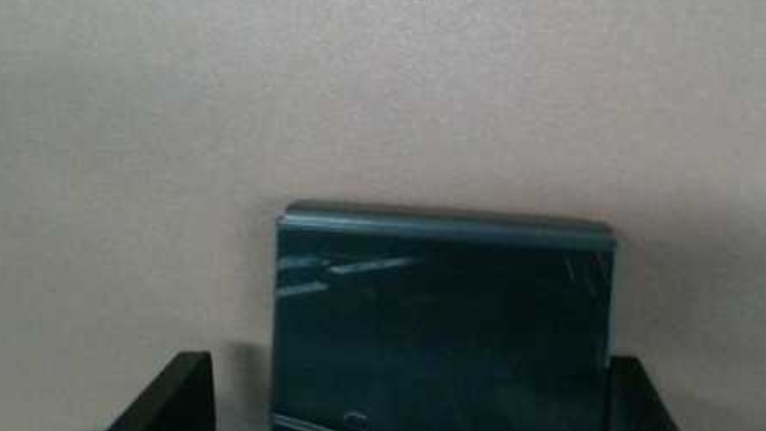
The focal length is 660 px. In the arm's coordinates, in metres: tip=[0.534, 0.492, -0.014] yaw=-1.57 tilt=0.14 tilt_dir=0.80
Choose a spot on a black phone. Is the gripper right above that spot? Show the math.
Black phone: at (440, 377)
Where the gripper would land: (413, 371)
Error right in the picture ≈ 0.009 m
Error up in the picture ≈ 0.007 m
Picture right, in the arm's axes = (cos(yaw), sin(yaw)) = (cos(-1.57), sin(-1.57)) = (0.001, -1.000)
Picture up, in the arm's axes = (-sin(yaw), cos(yaw)) = (1.000, 0.001)
Move = error right × picture right + error up × picture up = 0.009 × (0.001, -1.000) + 0.007 × (1.000, 0.001) = (0.007, -0.009) m
Target = tip + move = (0.534, 0.492) + (0.007, -0.009) = (0.541, 0.483) m
Length of the move = √(0.007² + (-0.009)²) = 0.011 m
Lined up (within 0.02 m)? 0.011 < 0.02, so yes
